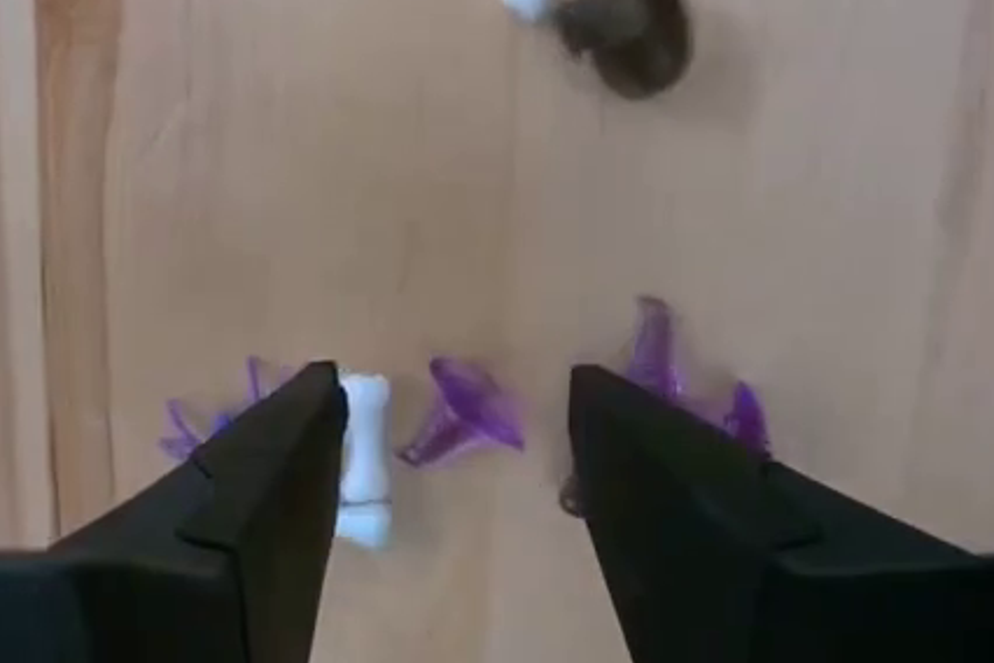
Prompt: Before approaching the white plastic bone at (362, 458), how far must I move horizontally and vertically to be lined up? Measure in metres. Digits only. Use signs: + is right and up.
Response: (-0.017, -0.029)

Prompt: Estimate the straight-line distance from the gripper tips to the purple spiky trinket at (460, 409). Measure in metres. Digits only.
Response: 0.042

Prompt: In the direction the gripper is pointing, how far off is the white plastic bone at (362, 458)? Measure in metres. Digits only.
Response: 0.029

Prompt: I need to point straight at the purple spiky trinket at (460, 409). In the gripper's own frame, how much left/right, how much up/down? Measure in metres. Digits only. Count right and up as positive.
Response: (0.002, -0.022)

